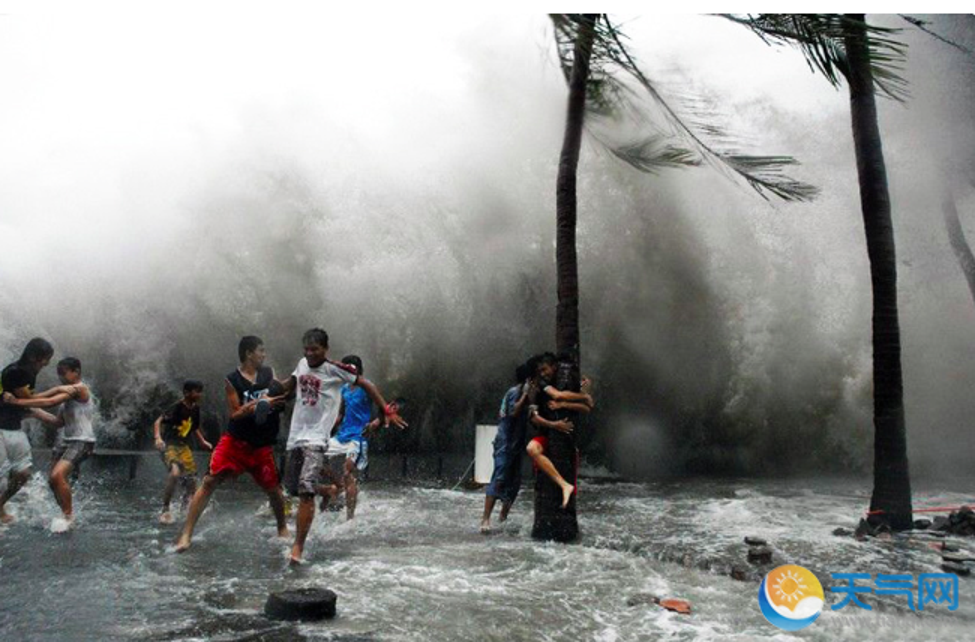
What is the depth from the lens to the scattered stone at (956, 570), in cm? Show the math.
Edge pixels: (940, 566), (971, 572)
True size across the view ≈ 17.6 cm
Size in pixels = sqrt((971 - 940)^2 + (572 - 566)^2) = 32 px
Focal length ≈ 720 px
Depth = focal length * true size / size in pixels = 720 * 17.6 / 32 = 396.0 cm
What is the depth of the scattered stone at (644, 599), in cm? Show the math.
Edge pixels: (626, 600), (659, 598)
True size across the view ≈ 16.2 cm
Size in pixels = sqrt((659 - 626)^2 + (600 - 598)^2) = 33 px
Depth = focal length * true size / size in pixels = 720 * 16.2 / 33 = 353.5 cm
